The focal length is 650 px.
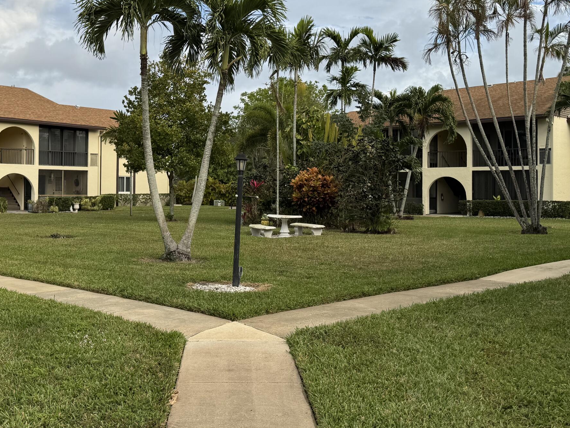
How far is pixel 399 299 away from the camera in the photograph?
385 inches

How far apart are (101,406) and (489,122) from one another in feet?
119

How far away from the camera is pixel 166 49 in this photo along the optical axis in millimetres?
13902

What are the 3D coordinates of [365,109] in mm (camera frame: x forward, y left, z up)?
(33141, -4022, 5278)

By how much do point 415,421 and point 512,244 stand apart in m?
14.3

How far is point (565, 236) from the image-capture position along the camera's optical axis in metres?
21.2

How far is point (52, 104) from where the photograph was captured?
4290 cm

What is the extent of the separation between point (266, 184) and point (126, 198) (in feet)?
79.4

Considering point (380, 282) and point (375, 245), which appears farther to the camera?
point (375, 245)

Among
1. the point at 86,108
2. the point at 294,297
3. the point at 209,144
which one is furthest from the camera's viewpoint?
the point at 86,108

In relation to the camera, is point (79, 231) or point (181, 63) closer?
point (181, 63)

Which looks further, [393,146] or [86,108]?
[86,108]

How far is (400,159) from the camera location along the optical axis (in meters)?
24.2

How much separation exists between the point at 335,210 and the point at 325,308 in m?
15.3

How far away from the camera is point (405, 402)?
532 cm

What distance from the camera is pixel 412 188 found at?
4263 centimetres

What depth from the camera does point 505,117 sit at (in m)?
36.9

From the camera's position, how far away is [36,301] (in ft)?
28.8

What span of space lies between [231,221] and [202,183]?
15.1 meters

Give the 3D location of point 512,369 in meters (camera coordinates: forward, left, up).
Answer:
(6.22, -2.05, -1.40)

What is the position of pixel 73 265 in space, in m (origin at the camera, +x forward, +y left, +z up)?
(12.69, 4.20, -1.02)

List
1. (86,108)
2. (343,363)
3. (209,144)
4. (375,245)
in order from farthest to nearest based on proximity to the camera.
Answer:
(86,108) > (375,245) > (209,144) > (343,363)

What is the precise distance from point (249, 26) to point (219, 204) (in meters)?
36.6
